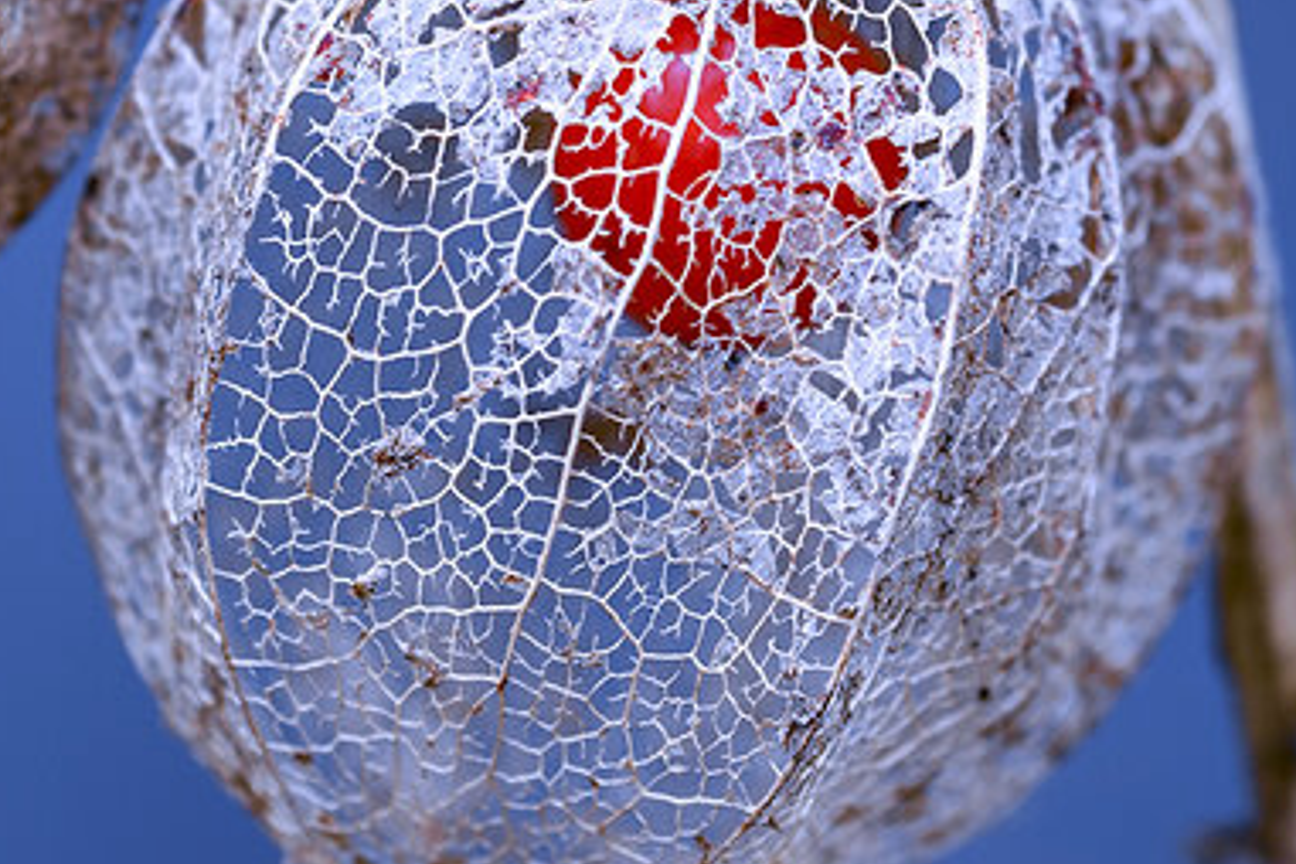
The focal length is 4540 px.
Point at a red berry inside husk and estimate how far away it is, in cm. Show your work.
Position in the image: (719, 164)
Opposite edges: (627, 311), (841, 18)
Apparent size = sqrt((841 - 627)^2 + (311 - 18)^2) = 363 px
Physical size ≈ 1.4 cm
Distance = focal length * physical size / apparent size = 4540 * 1.4 / 363 = 17.5 cm
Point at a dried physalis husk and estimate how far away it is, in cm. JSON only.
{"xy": [644, 341], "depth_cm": 17.0}
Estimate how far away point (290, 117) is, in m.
0.178
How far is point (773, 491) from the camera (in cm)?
17.0
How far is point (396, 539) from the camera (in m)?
0.173
